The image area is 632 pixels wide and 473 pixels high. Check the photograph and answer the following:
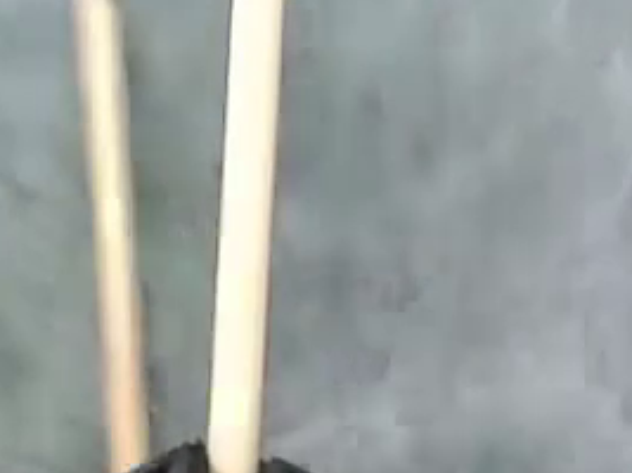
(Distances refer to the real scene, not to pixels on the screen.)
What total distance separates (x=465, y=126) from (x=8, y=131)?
0.286ft

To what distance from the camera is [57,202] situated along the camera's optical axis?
204 mm

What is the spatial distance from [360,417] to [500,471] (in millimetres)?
26

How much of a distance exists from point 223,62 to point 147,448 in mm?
74

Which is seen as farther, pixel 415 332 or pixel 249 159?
pixel 415 332

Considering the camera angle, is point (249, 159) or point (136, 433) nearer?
point (249, 159)

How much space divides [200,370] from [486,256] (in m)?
0.056

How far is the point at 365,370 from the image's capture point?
193 millimetres

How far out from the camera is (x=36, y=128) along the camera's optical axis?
20.7 centimetres

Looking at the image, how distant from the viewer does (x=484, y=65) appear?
0.204 m

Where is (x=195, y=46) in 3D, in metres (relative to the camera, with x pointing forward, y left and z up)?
(0.208, 0.023, 0.037)

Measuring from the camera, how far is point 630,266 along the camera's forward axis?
19.4 cm

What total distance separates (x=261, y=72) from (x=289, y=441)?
0.262 feet

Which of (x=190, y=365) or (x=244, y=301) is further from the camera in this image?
(x=190, y=365)

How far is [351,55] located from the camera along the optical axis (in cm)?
20.6

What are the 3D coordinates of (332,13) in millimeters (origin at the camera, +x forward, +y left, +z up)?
(208, -3, 42)

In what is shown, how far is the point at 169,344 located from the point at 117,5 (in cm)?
6.8

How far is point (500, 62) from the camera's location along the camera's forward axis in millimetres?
203

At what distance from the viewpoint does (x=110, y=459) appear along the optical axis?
0.630 ft

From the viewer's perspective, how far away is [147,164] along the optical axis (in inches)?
8.03

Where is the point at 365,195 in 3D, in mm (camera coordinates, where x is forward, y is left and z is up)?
(200, -9, 8)
